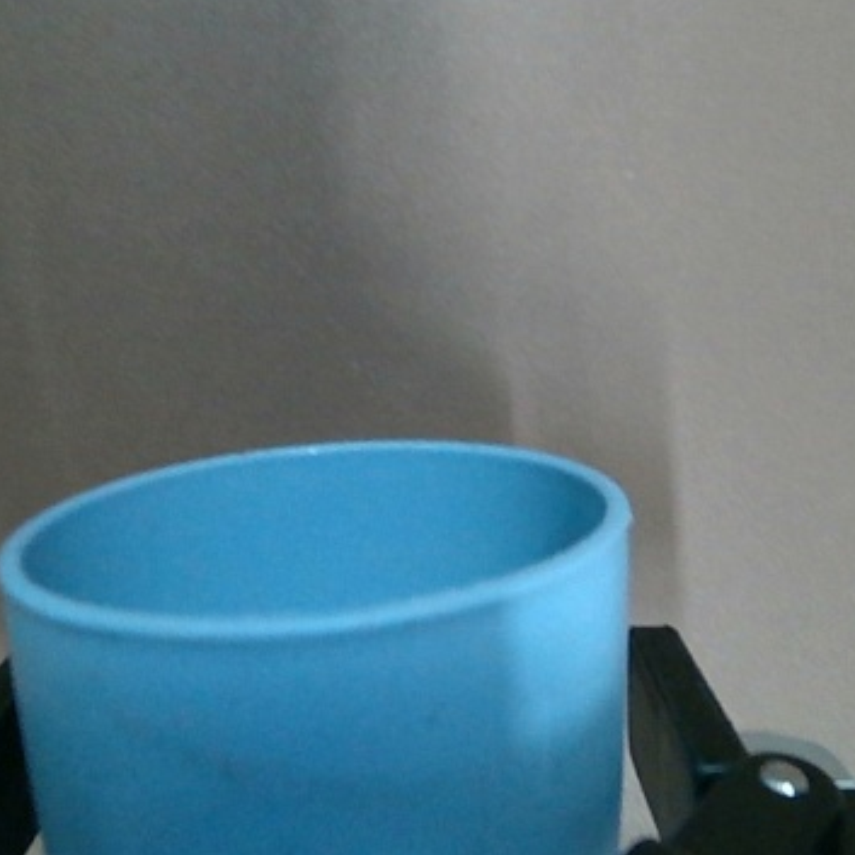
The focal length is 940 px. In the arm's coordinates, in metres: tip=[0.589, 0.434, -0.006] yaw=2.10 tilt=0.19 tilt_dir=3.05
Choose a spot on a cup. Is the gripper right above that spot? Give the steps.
Cup: pixel (328, 674)
Spot straight below the gripper: (356, 667)
Error right in the image ~ -0.007 m
Error up in the image ~ 0.022 m
Image right, in the arm's axes = (cos(yaw), sin(yaw)) = (cos(2.10), sin(2.10)) = (-0.505, 0.863)
Image up, in the arm's axes = (-sin(yaw), cos(yaw)) = (-0.863, -0.505)
Move = error right * image right + error up * image up = -0.007 * (-0.505, 0.863) + 0.022 * (-0.863, -0.505) = (-0.015, -0.017) m
Target = tip + move = (0.589, 0.434) + (-0.015, -0.017) = (0.574, 0.417) m
Distance to move = sqrt((-0.015)**2 + (-0.017)**2) = 0.023 m
Lined up (within 0.02 m)? 0.023 >= 0.02, so no
